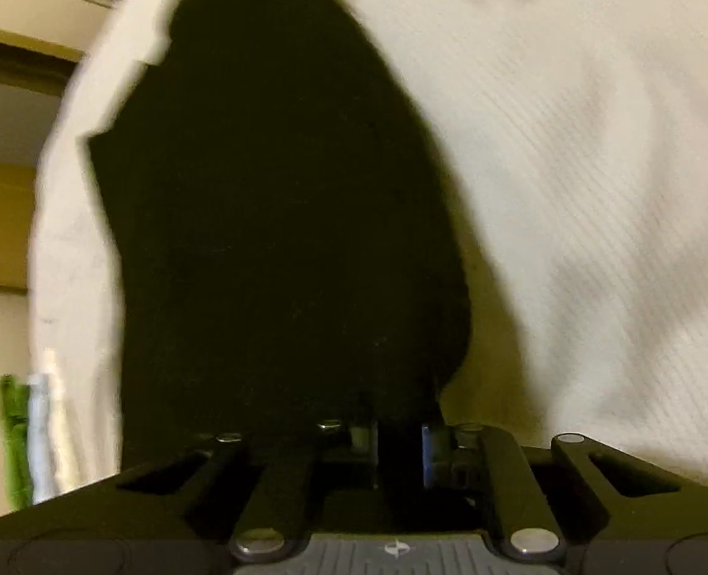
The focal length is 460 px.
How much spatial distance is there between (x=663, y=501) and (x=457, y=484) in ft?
0.137

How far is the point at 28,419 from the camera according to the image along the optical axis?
2.048 feet

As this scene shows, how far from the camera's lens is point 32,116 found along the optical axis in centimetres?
258.0

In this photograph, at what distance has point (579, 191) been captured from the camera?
0.457 feet

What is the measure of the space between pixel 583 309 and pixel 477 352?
0.139 feet

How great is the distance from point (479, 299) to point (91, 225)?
24.18 inches

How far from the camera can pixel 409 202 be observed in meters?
0.177

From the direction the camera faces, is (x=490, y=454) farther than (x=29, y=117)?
No

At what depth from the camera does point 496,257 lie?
6.28 inches

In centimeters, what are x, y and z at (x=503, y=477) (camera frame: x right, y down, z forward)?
(2.5, 3.3, 7.1)

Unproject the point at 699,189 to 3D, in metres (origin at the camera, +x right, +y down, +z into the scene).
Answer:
(0.105, -0.032, 0.110)

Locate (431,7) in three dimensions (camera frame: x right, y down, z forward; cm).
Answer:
(3.6, -14.5, 20.3)

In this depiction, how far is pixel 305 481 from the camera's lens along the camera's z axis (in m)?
0.074

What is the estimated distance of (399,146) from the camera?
0.186 m

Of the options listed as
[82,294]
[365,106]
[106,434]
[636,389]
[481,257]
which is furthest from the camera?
[82,294]

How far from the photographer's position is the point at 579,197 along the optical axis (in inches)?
5.50

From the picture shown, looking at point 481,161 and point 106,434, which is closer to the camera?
point 481,161

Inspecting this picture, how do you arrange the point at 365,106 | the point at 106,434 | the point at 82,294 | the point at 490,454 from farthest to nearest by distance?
the point at 82,294, the point at 106,434, the point at 365,106, the point at 490,454

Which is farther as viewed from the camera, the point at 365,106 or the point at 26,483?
the point at 26,483

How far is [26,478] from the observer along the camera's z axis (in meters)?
0.575

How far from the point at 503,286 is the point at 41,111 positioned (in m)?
3.611

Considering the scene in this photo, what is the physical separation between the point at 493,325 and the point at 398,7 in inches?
7.14

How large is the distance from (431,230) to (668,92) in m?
0.102
